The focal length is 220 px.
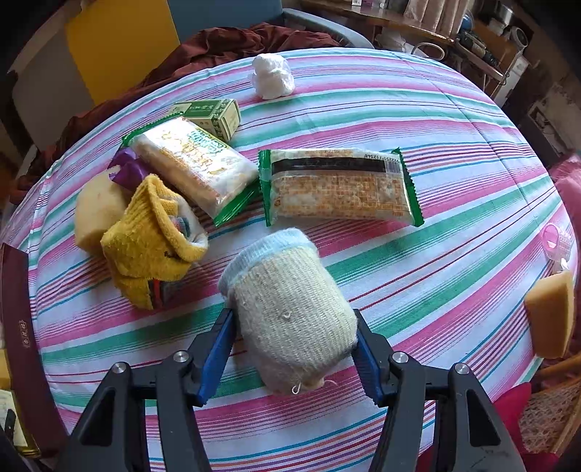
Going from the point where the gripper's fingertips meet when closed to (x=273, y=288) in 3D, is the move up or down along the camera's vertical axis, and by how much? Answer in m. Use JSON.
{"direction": "up", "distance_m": 0.020}

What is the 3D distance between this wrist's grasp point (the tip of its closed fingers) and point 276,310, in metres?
0.032

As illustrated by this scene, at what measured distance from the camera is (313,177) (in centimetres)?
13.6

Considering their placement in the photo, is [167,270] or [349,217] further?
[349,217]

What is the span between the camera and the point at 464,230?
5.73 inches

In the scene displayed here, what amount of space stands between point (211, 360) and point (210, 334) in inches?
0.63

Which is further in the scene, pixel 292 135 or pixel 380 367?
pixel 292 135

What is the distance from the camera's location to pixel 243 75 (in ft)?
0.724

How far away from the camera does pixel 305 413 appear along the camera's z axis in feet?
0.362

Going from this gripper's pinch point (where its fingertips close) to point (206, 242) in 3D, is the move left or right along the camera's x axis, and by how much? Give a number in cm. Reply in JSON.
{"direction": "left", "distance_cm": 5.1}

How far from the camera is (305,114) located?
189 millimetres

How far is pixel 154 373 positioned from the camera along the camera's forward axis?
0.224ft

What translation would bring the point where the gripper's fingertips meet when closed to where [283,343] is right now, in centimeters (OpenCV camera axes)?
(-0.4, 0.3, -3.6)

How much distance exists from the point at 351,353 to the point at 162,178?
16.2 centimetres

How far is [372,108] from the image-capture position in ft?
0.637

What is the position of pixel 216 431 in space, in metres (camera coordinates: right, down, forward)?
(-0.048, 0.116, 0.106)

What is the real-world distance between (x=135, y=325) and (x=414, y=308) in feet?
0.643

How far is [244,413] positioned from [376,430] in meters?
0.086

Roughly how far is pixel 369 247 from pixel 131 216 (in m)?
0.144

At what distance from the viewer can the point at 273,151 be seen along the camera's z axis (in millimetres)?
150

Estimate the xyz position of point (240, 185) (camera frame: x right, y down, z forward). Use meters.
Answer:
(-0.032, -0.045, 0.140)

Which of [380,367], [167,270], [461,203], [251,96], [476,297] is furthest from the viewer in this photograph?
[251,96]

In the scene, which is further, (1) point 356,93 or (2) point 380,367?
(1) point 356,93

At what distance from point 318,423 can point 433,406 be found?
0.274 feet

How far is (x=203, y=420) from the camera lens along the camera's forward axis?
0.355 feet

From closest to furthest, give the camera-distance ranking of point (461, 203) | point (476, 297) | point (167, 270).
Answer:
1. point (167, 270)
2. point (476, 297)
3. point (461, 203)

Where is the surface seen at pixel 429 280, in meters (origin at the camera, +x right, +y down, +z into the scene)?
(0.098, 0.019, 0.134)
